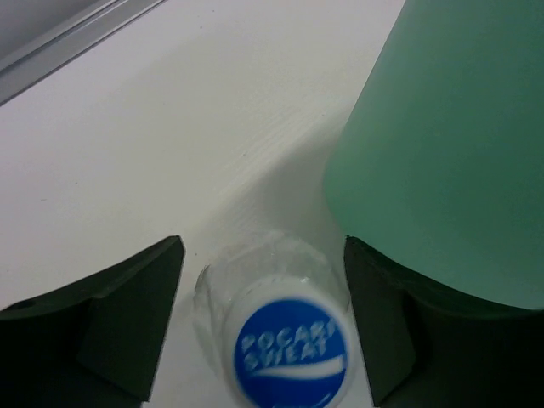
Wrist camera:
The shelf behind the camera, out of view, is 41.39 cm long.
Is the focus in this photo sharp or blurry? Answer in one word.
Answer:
Blurry
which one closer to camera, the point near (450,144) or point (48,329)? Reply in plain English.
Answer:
Point (48,329), I think.
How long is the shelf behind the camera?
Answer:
41.39 cm
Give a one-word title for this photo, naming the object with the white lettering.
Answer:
Bottle
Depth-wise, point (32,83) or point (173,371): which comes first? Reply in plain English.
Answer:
It's point (173,371).
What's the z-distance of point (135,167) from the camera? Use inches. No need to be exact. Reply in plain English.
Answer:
12 in from the camera.
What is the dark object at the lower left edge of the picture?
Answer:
It is one of the gripper's black fingers.
